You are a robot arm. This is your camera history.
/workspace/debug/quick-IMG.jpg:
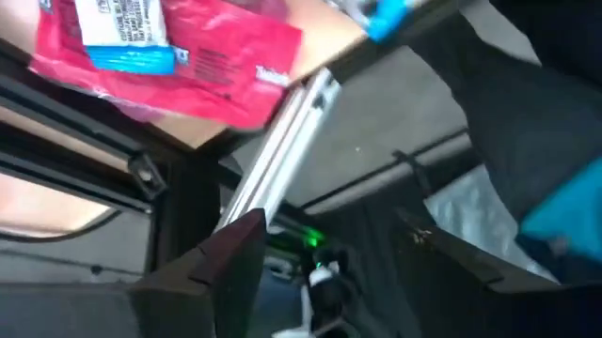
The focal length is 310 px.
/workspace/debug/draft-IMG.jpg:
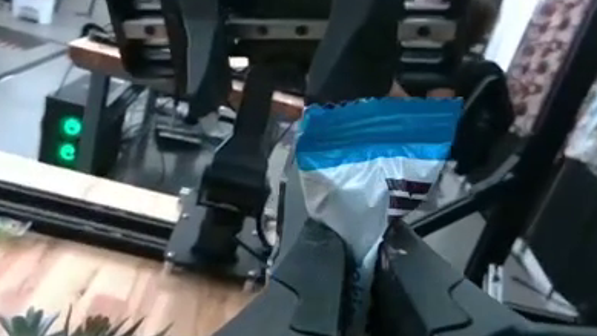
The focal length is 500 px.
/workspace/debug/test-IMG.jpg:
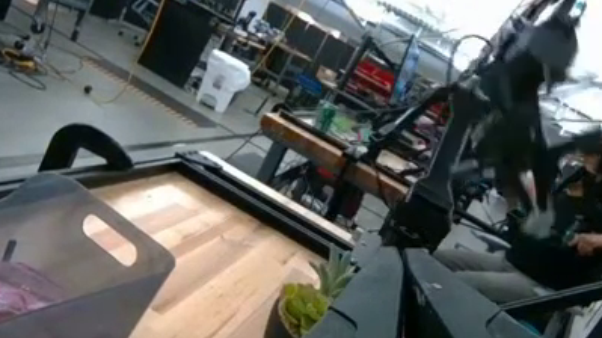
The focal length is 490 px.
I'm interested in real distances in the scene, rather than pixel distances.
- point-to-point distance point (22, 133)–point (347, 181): 202.9 cm
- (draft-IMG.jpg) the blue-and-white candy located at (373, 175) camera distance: 9.5 cm
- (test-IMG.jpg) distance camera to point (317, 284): 64.6 cm
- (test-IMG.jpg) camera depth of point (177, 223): 62.4 cm
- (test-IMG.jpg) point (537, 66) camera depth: 49.6 cm
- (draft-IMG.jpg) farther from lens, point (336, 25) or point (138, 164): Point (138, 164)
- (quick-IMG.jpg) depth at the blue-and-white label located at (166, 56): 13.3 cm
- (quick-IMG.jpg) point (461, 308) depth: 6.7 cm
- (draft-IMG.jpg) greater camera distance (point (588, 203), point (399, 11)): Point (588, 203)
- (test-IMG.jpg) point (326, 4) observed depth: 520.2 cm
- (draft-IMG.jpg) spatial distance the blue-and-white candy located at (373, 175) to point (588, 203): 302.9 cm
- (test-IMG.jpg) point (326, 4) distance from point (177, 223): 493.9 cm
